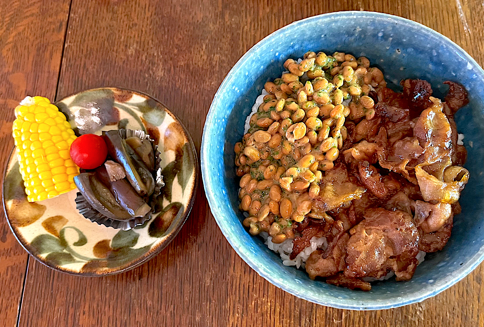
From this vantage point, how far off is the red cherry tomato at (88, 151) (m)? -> 0.313
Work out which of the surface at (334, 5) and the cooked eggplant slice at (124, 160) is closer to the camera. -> cooked eggplant slice at (124, 160)
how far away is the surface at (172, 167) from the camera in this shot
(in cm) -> 32.3
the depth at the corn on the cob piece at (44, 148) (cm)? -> 32.7
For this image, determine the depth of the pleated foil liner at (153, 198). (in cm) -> 32.4
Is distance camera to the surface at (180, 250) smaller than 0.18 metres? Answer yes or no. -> no
